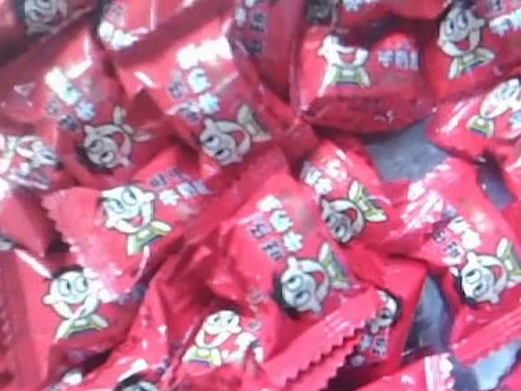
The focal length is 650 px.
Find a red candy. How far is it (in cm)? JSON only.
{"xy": [356, 89], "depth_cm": 14.0}
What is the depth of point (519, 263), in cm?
14.0
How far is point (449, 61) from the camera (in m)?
0.151
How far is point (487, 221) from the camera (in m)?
0.142
